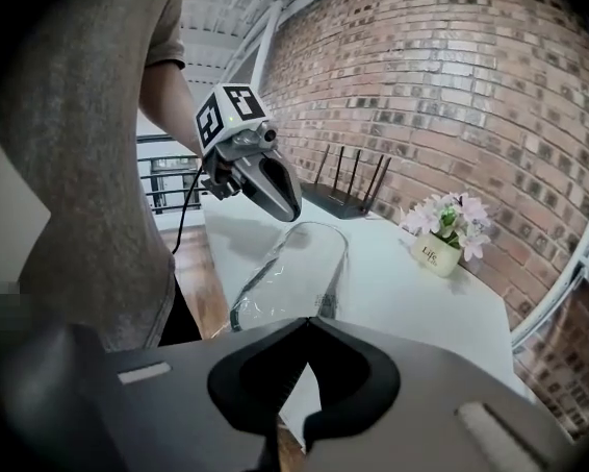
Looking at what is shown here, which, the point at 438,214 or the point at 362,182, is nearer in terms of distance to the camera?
the point at 438,214

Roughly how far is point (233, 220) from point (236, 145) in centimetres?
20.1

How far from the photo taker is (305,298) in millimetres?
199

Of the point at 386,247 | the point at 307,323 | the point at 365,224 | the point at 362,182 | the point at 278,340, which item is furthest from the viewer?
the point at 362,182

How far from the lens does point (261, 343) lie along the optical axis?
0.228 feet

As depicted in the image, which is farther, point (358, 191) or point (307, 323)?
point (358, 191)

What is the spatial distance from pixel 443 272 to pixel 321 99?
99.9 cm

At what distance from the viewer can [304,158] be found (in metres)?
0.930

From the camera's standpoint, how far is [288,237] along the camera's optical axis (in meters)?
0.330

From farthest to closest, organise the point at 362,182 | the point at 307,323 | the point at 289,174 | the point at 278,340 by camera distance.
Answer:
the point at 362,182, the point at 289,174, the point at 307,323, the point at 278,340

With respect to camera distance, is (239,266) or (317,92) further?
(317,92)

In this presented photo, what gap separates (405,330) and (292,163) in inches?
42.63

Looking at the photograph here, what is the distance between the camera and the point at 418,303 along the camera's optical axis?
0.701ft

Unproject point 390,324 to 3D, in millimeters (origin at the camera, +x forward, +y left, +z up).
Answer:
(179, -130, -122)

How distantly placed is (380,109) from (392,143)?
16.4cm

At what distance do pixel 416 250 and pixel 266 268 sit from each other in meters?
0.358

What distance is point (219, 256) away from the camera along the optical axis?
242 mm

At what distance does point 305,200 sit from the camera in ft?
1.811

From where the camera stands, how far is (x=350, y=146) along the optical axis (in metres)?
0.652

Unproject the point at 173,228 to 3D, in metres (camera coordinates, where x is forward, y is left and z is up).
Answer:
(1.619, 1.408, 0.085)

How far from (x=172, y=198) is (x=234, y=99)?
7.355 feet

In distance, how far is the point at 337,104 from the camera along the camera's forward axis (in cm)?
65.5

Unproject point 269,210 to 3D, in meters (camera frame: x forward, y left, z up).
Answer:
(0.206, 0.034, 0.033)
